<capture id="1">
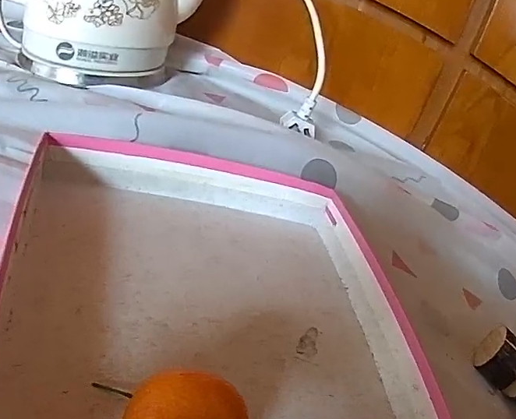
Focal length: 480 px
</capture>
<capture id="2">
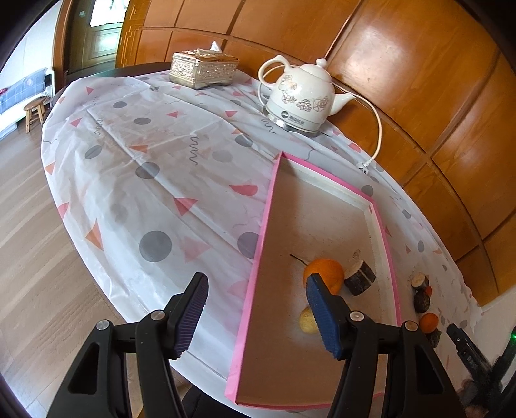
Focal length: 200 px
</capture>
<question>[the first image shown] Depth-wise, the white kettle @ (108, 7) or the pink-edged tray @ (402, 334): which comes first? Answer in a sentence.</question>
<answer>The nearer to the camera, of the white kettle @ (108, 7) and the pink-edged tray @ (402, 334), is the pink-edged tray.</answer>
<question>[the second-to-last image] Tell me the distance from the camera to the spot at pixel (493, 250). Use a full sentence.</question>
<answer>The distance from the camera to the spot at pixel (493, 250) comes out to 435mm.</answer>
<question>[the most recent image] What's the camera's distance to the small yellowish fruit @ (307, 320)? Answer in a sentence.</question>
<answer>The distance from the camera to the small yellowish fruit @ (307, 320) is 149mm.</answer>
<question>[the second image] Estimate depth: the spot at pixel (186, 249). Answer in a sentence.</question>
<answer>The spot at pixel (186, 249) lies at roughly 171mm from the camera.</answer>
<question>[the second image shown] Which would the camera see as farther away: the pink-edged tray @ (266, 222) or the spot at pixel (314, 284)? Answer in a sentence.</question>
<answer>When the pink-edged tray @ (266, 222) and the spot at pixel (314, 284) are compared by camera distance, the farther is the pink-edged tray @ (266, 222).</answer>
